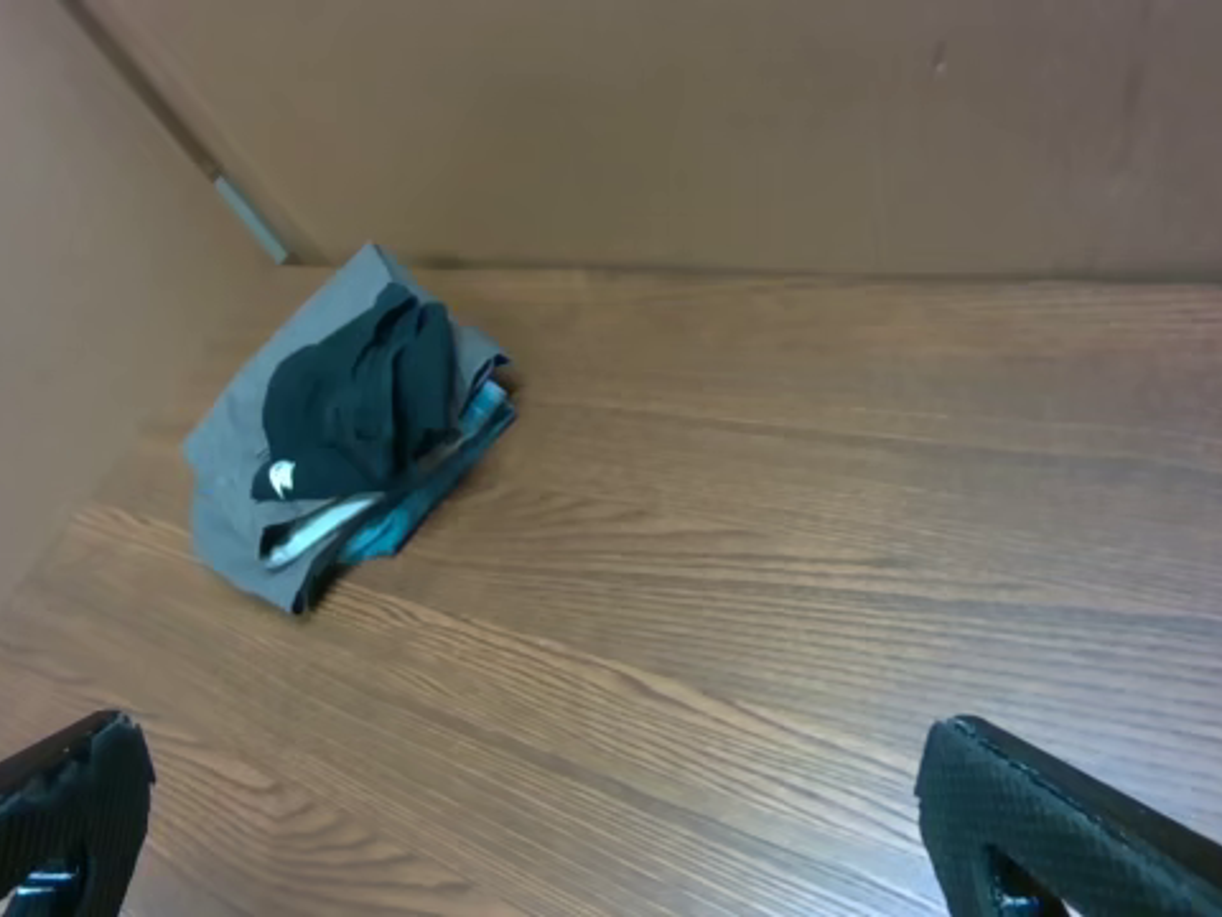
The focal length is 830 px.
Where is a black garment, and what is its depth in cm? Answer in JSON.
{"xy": [362, 390], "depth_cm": 65.7}
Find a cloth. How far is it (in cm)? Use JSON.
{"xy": [238, 523], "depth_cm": 69.0}
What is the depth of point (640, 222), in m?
0.737
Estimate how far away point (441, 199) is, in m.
0.828
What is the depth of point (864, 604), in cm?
52.3
